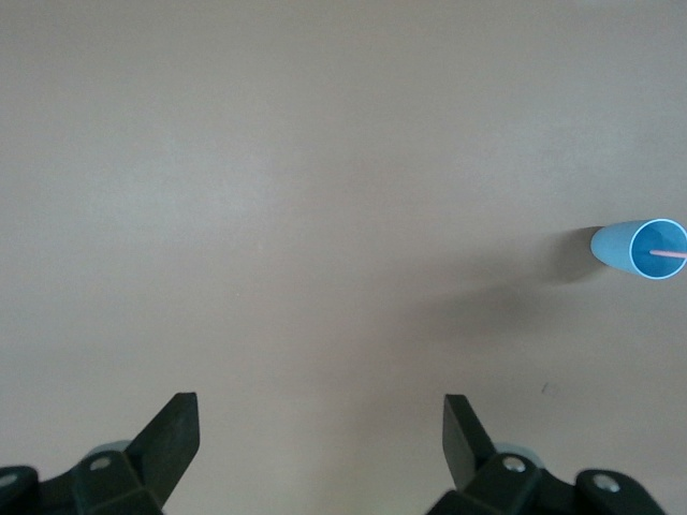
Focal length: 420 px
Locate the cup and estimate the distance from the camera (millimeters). (x=640, y=247), 590mm
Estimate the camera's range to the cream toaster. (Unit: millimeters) not visible
